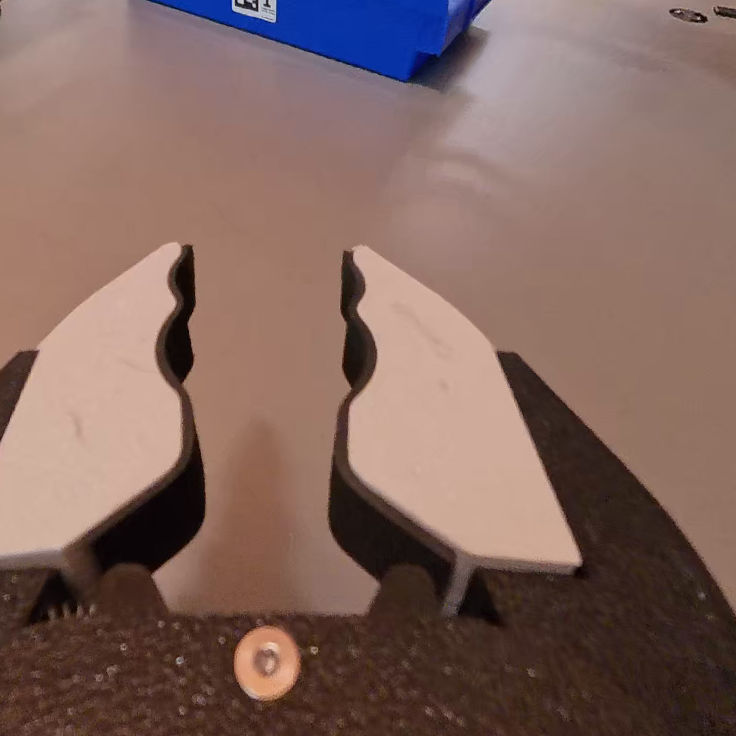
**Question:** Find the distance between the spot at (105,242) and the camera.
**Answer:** About 23.6 centimeters

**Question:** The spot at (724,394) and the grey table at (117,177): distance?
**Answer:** About 30.6 centimeters

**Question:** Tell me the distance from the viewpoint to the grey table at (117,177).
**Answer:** About 26.3 centimeters

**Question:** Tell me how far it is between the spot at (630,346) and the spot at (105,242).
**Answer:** About 24.9 centimeters

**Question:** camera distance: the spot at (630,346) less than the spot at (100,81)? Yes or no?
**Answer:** Yes

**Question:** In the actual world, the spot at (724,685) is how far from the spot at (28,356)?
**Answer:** About 9.7 centimeters

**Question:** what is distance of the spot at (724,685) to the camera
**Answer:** About 6.3 centimeters

